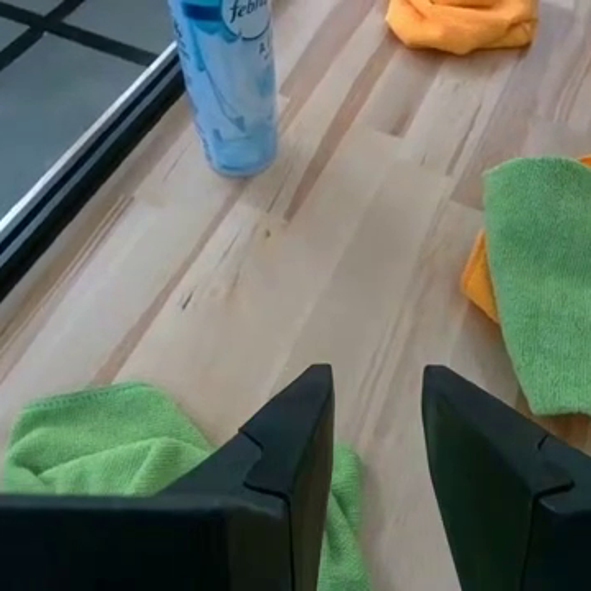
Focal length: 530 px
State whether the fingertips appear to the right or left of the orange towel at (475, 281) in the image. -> Left
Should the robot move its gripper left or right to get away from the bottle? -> Right
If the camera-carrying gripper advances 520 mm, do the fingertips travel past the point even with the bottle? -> Yep
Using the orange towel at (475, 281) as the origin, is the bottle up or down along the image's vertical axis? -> Up
